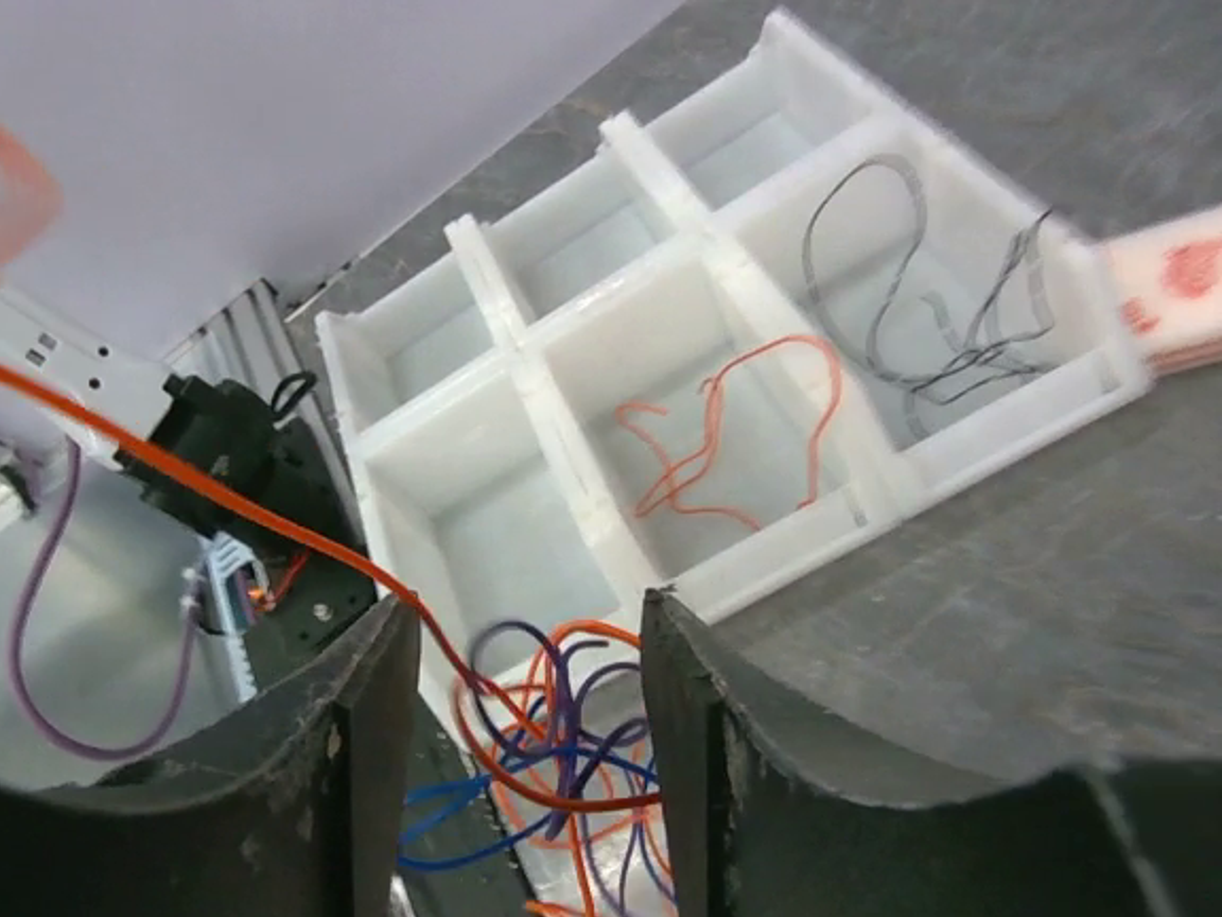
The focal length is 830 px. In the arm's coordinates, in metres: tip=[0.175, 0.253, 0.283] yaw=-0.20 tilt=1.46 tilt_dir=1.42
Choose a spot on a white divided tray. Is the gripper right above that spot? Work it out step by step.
White divided tray: at (735, 223)
Going straight down, the gripper lands at: (797, 852)
Error right in the picture ≈ 0.035 m, after correcting for the viewing angle (in raw pixels, the point is left of the landing spot)
Error up in the picture ≈ 0.298 m
Picture right, in the arm's axes = (cos(yaw), sin(yaw)) = (cos(-0.20), sin(-0.20)) = (0.980, -0.199)
Picture up, in the arm's axes = (-sin(yaw), cos(yaw)) = (0.199, 0.980)
Move = error right × picture right + error up × picture up = 0.035 × (0.980, -0.199) + 0.298 × (0.199, 0.980) = (0.094, 0.285) m
Goal = tip + move = (0.175, 0.253) + (0.094, 0.285) = (0.269, 0.538) m
Length of the move = √(0.094² + 0.285²) = 0.300 m
Lined up (within 0.02 m)? 0.300 ≥ 0.02, so no
